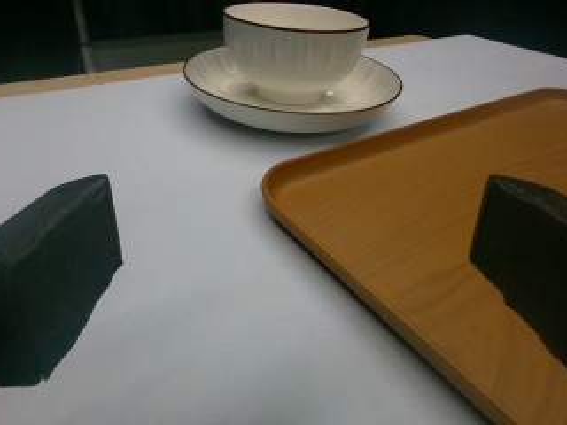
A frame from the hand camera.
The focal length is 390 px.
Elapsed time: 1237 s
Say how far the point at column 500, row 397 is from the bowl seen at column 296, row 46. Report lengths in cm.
23.0 cm

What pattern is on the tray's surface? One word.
Woodgrain

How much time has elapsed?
1237 seconds

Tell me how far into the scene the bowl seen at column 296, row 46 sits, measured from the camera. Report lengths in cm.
26.4 cm

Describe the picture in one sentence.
A cream cup or bowl with a dark rim sits on a matching saucer beside a brown wooden-looking tray on a white surface, with two dark gripper fingers at the sides.

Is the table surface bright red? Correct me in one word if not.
White

